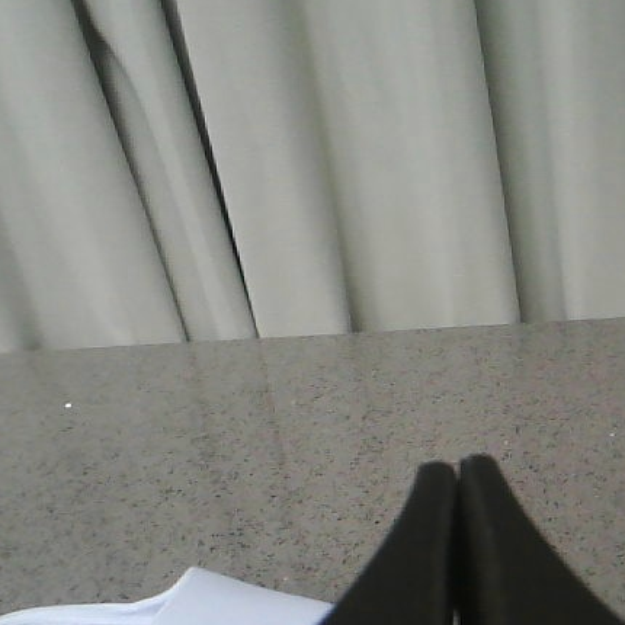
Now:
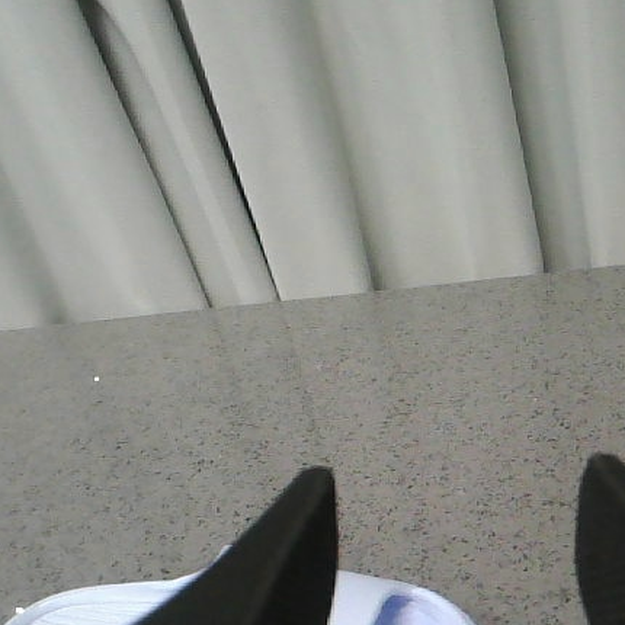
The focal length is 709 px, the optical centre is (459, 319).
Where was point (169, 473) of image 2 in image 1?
[135, 500]
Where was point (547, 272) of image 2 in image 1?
[523, 322]
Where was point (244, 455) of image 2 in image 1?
[213, 485]
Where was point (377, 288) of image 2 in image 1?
[356, 330]
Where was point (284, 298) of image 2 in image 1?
[263, 336]
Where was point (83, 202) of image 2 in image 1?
[70, 231]
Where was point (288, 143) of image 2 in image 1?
[278, 184]
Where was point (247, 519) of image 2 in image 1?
[212, 548]
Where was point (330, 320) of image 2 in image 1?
[307, 358]
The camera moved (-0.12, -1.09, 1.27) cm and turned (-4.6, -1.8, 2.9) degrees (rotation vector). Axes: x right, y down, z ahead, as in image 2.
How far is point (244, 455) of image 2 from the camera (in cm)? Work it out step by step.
In image 1: (213, 485)
Lens distortion: small
With the camera's turn undone = (213, 485) rotated by (4.6, 1.8, -2.9) degrees = (248, 436)
Parallax in y = 436 - 455 = -19 px
Pixels from centre = 436 - 319 = 117 px
Depth = (focal length * move down - pixels from centre * move ahead) / parallax = (709 * (-1.09) - 117 * 1.27) / (-19) = (-772.81 - 148.59) / (-19) = -921.4 / (-19) = 48.5 cm
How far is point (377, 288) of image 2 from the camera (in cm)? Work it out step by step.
In image 1: (356, 330)
Lens distortion: small
With the camera's turn undone = (356, 330) rotated by (4.6, 1.8, -2.9) degrees = (378, 278)
Parallax in y = 278 - 288 = -10 px
Pixels from centre = 278 - 319 = -41 px
Depth = (focal length * move down - pixels from centre * move ahead) / parallax = (709 * (-1.09) - (-41) * 1.27) / (-10) = (-772.81 - (-52.07)) / (-10) = -720.74 / (-10) = 72.1 cm
